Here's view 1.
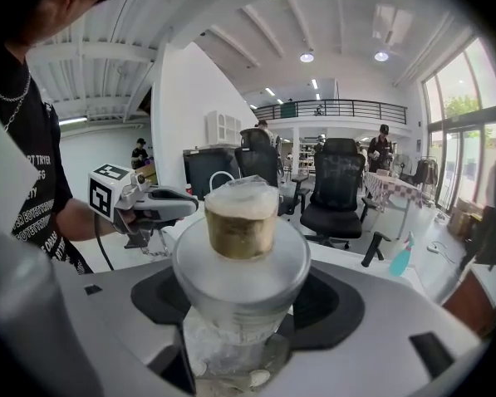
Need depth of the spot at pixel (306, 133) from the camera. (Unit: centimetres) About 559cm.
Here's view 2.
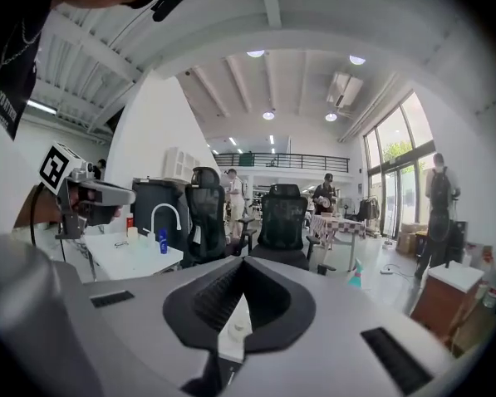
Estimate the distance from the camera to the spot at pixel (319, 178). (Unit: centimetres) About 573cm.
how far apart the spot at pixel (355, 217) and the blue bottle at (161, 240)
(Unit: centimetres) About 615cm.
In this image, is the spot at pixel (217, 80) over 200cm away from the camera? Yes.
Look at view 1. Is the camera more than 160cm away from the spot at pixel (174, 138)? No.
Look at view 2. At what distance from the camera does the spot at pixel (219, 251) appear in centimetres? About 102cm.
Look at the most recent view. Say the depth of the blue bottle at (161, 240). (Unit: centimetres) About 75cm.
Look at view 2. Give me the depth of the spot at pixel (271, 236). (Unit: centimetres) About 134cm.
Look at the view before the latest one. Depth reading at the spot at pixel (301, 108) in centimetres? About 501cm.
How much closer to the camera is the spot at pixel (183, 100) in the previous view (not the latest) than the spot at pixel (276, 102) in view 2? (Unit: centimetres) 424cm.
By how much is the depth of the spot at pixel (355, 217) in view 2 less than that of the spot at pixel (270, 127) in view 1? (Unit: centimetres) 162cm.
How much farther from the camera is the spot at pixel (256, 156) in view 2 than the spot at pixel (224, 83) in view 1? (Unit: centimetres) 434cm.
